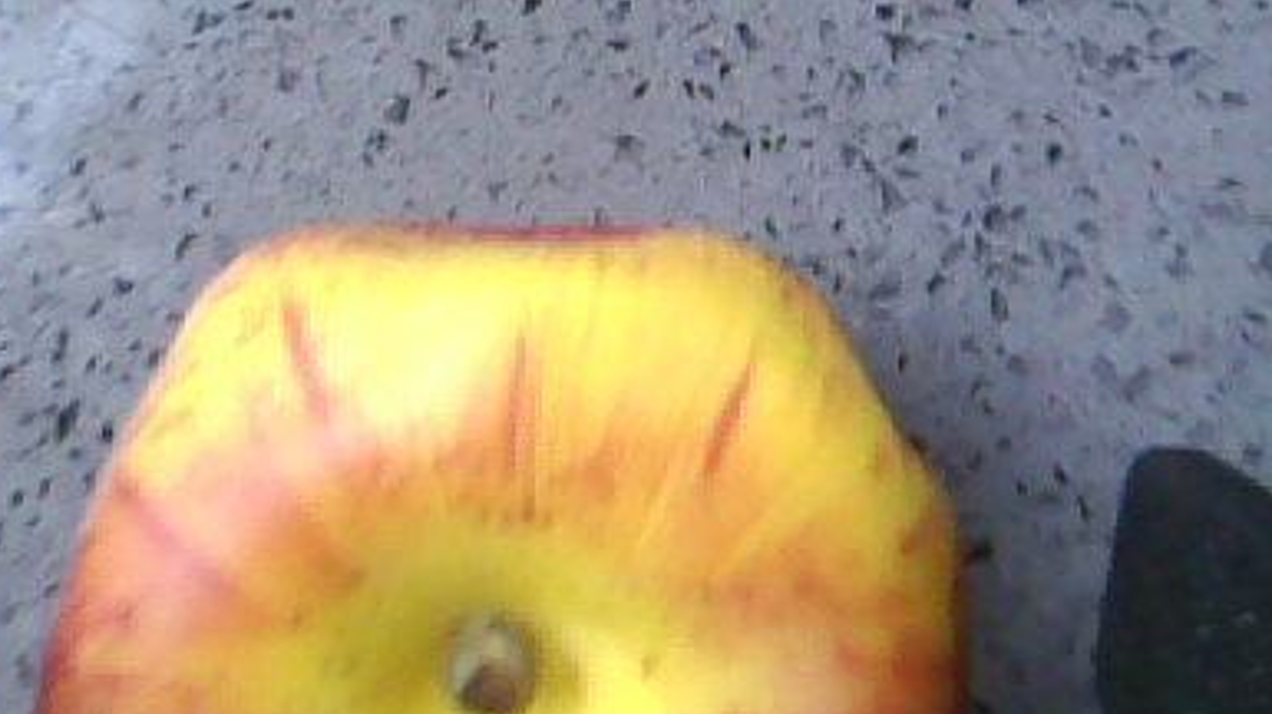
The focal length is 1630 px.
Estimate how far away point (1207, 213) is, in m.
0.176
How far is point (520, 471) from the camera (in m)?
0.114
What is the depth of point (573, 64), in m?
0.183
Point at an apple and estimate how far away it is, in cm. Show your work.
Pixel: (503, 652)
Edges: (61, 611), (959, 611)
Size in the image = 959 - 61 = 898 px
True size ~ 6.3 cm
Distance = focal length * true size / size in the image = 1630 * 6.3 / 898 = 11.4 cm
